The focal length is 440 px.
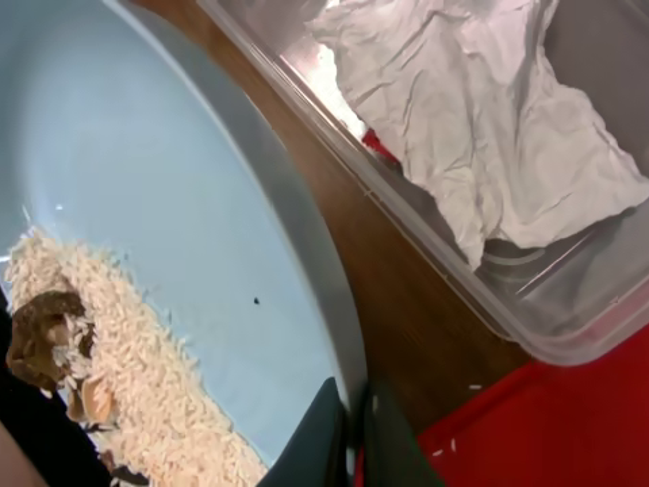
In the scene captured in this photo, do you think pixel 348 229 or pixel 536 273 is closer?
pixel 536 273

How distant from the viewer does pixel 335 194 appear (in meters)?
0.271

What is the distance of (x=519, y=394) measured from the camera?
243 millimetres

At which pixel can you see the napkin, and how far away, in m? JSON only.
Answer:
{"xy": [468, 122], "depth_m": 0.227}

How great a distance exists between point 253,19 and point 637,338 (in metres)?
0.296

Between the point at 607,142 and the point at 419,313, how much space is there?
0.453ft

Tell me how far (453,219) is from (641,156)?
112mm

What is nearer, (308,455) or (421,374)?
(308,455)

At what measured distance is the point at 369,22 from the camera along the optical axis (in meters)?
0.228

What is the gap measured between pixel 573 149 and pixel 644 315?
11.7 cm

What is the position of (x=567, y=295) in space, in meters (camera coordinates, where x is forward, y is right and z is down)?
(0.233, 0.135, 0.029)

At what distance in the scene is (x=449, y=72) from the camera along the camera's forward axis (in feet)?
0.727

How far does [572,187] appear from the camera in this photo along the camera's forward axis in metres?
0.223

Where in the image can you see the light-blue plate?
[129,149]

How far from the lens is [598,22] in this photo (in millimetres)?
230

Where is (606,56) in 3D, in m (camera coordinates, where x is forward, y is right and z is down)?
(0.229, 0.156, -0.104)

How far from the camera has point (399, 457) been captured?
6.0 cm

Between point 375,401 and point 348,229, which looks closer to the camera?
point 375,401

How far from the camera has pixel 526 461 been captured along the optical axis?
9.52 inches
